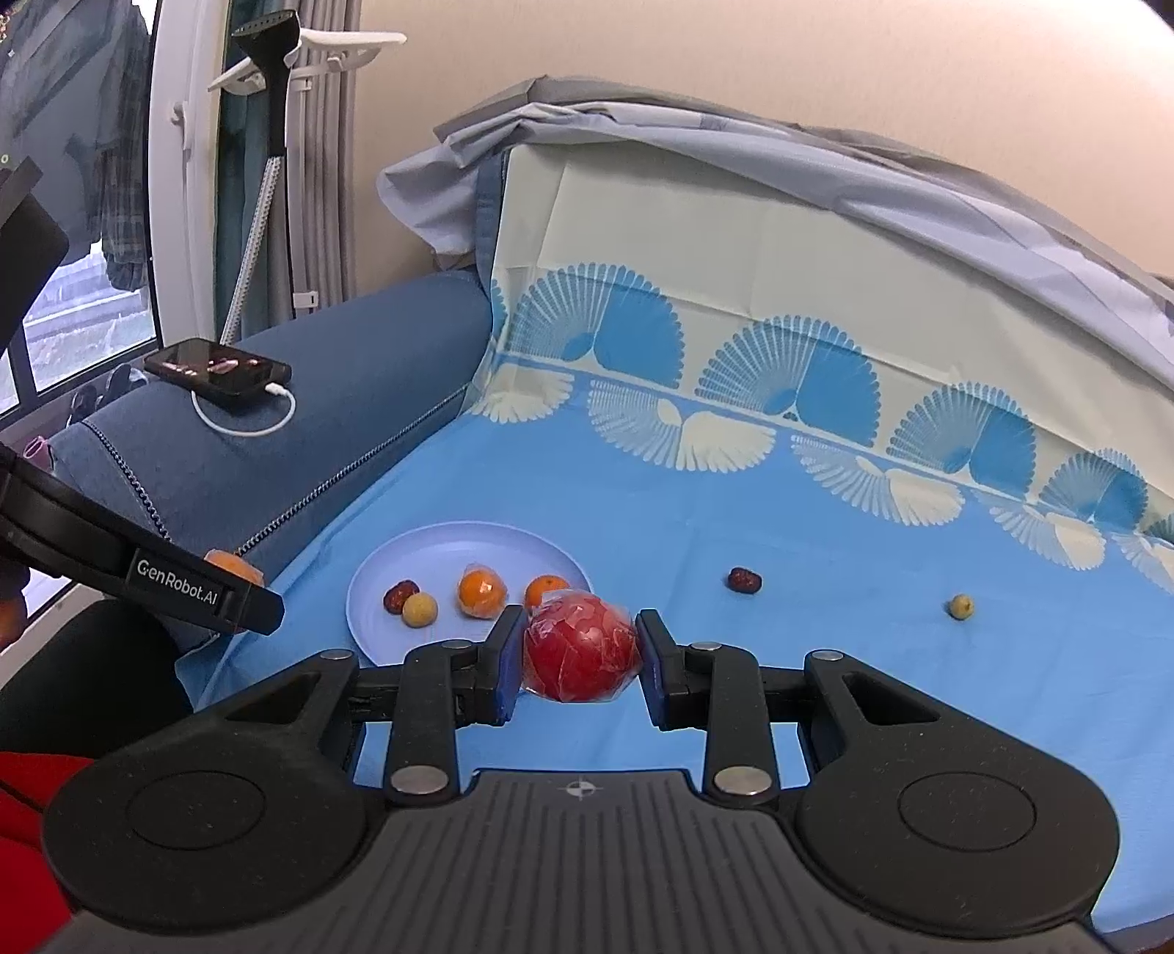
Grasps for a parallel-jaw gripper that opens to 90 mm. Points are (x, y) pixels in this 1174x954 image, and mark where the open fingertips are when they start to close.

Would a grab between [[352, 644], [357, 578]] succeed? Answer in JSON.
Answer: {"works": false, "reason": "misses"}

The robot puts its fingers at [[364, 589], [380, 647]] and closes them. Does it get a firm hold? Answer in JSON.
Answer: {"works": false, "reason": "misses"}

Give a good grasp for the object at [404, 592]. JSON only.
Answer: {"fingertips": [[390, 577], [429, 643]]}

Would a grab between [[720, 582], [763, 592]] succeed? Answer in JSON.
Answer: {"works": true}

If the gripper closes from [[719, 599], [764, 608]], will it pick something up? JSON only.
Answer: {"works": false, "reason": "misses"}

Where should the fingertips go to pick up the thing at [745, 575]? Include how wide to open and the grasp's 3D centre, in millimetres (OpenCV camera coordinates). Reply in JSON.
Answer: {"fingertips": [[712, 582], [770, 592]], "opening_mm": 58, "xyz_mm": [150, 90, 501]}

